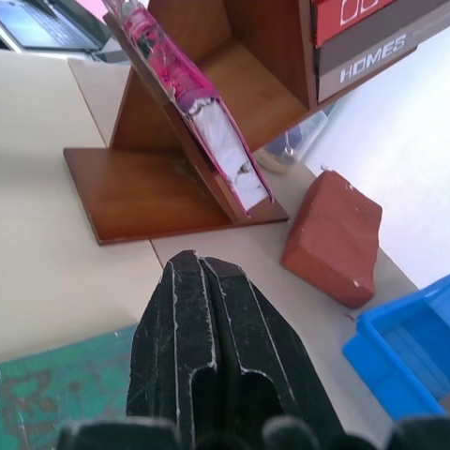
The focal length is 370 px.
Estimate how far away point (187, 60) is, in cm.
24.5
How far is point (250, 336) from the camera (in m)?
0.064
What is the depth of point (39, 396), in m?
0.263
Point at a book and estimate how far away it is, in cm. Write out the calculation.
Position in the image: (198, 102)
Opposite edges: (177, 109), (212, 85)
Apparent size = √((212 - 177)² + (109 - 85)²) = 42 px
Actual size ≈ 2.6 cm
Distance = focal length · actual size / apparent size = 370 · 2.6 / 42 = 22.9 cm
